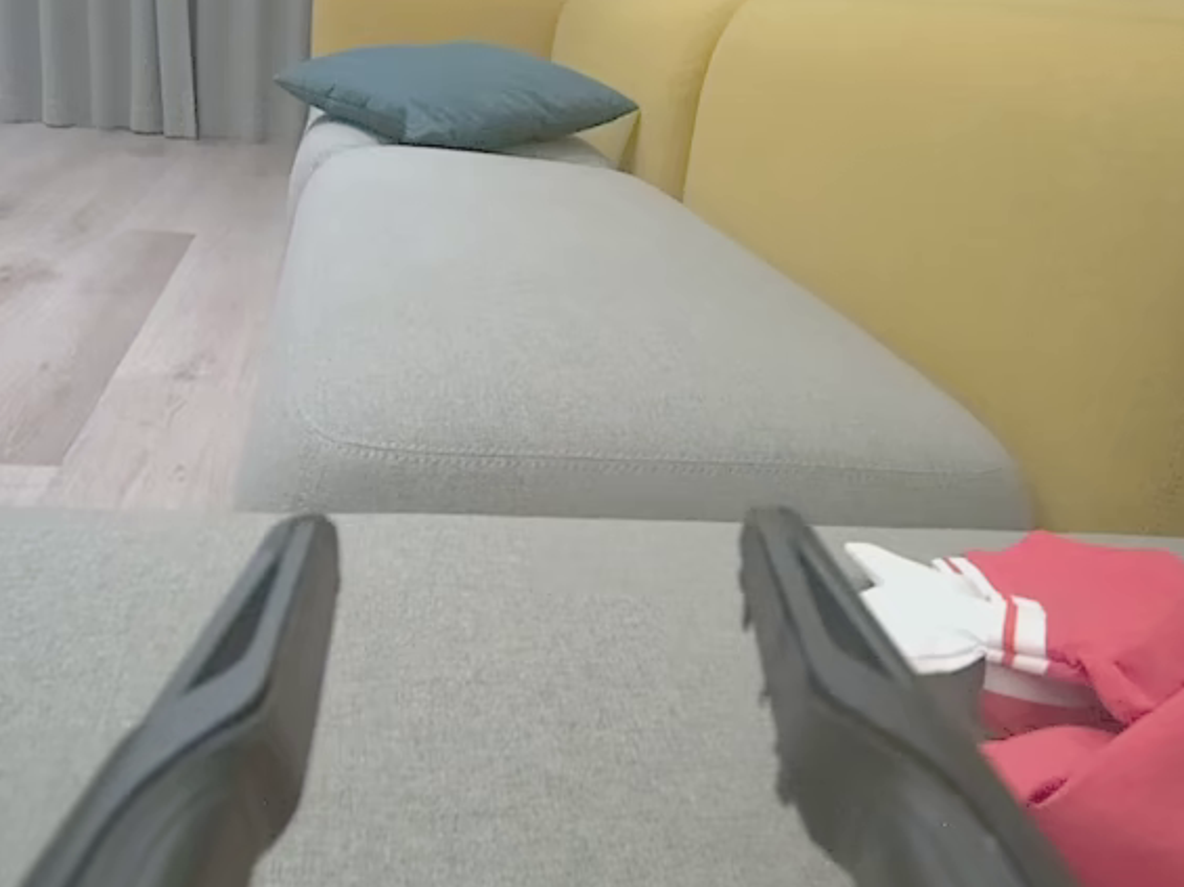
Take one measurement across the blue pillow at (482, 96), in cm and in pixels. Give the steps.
Actual size: about 58.6 cm
Edges: (294, 96), (623, 96)
Size in pixels = 623 - 294 = 329 px
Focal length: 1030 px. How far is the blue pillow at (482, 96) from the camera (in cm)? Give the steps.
Depth = focal length * actual size / size in pixels = 1030 * 58.6 / 329 = 183.5 cm
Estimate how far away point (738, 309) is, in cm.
91.2
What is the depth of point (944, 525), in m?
0.714
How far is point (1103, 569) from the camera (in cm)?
42.4
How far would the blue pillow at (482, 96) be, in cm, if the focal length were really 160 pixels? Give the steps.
Depth = focal length * actual size / size in pixels = 160 * 58.6 / 329 = 28.5 cm
